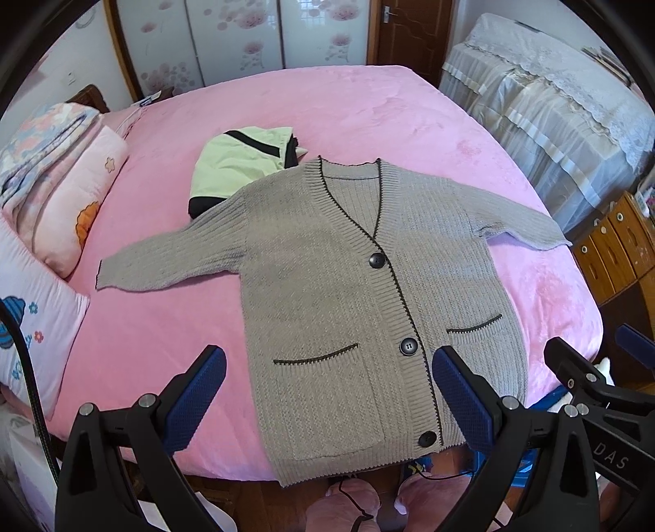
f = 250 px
What's the range from the camera to the grey cardigan at pixel x=340, y=295? (Unit: centimetres) Number only. 40.9
I'd like to know how much farther the pink bed at pixel x=368, y=107 is than the folded green-and-black garment at pixel x=241, y=163 from where the camera is. (Unit: centimetres) Number only. 22.3
Of the two, the spot at x=278, y=451 and the spot at x=532, y=255, which one is farther back? spot at x=532, y=255
Note to self: check how much farther the spot at x=460, y=178 is from the camera than the spot at x=361, y=334. (Unit: centimetres) Number only. 18.2
The spot at x=454, y=136 — depth? (Unit: centimetres) Number only. 66.1
hey which is further back, the spot at x=371, y=155 or the spot at x=333, y=334 spot at x=371, y=155
Give me the direct distance from the spot at x=278, y=451 to the grey cardigan at pixel x=340, y=295. (Unit: centimetres) Number only. 26.6
